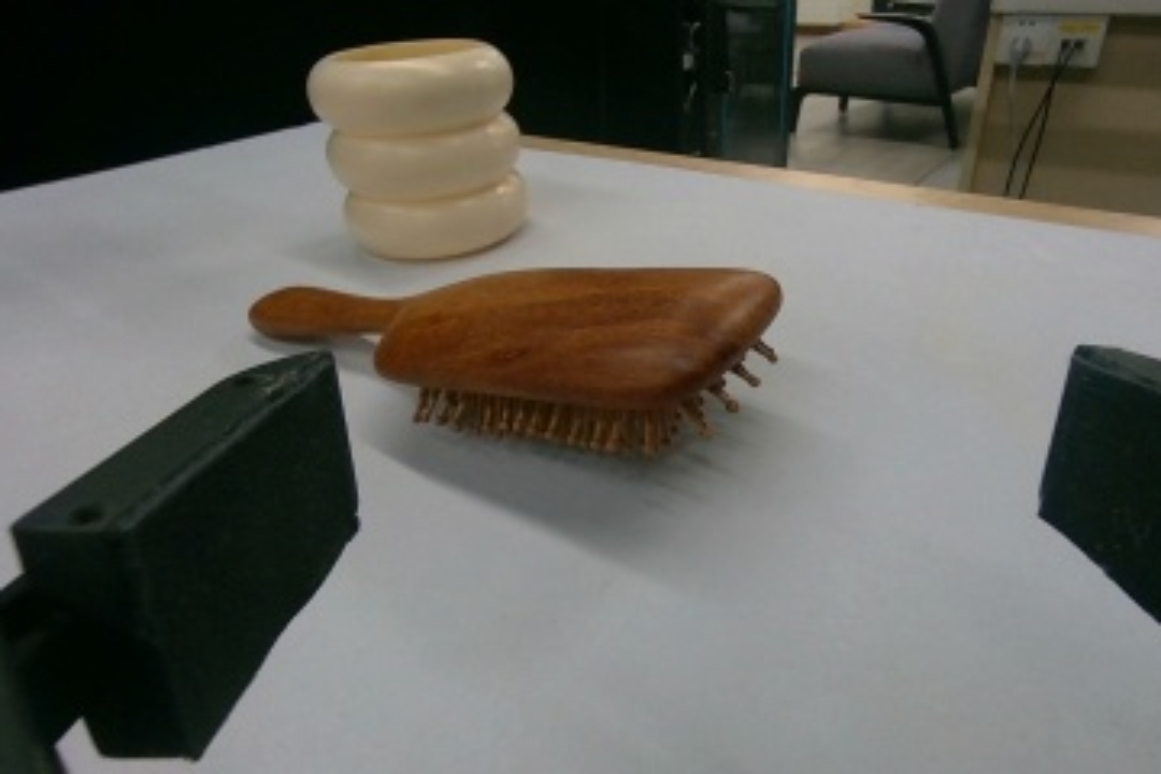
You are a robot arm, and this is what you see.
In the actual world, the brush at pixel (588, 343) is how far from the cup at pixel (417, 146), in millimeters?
~210 mm.
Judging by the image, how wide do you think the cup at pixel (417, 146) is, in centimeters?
~9.7 cm.
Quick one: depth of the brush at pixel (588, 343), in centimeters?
~19.1 cm.
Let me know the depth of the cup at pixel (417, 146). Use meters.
~0.344 m.
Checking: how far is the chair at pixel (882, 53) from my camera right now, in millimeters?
~3060 mm.
